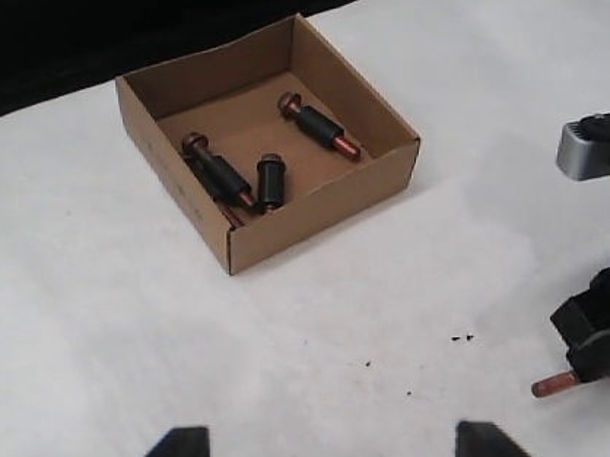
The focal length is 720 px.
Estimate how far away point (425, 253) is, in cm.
48.5
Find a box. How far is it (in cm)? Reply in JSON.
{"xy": [321, 197], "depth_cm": 45.2}
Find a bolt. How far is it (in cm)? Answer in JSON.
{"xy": [555, 386], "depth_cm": 41.6}
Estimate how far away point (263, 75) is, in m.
0.554
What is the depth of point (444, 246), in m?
0.489
